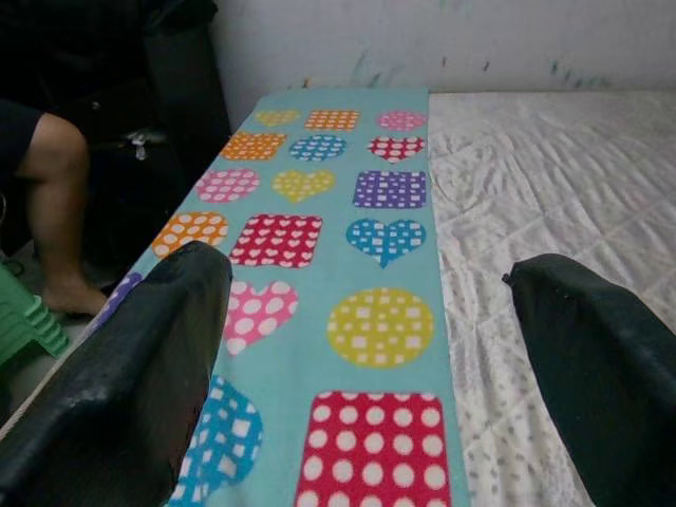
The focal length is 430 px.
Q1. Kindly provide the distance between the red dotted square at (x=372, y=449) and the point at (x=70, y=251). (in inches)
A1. 36.2 in

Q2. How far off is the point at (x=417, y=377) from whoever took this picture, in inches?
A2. 19.1 in

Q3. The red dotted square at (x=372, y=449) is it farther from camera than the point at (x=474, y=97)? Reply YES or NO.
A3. NO

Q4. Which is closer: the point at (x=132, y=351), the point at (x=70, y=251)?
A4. the point at (x=132, y=351)

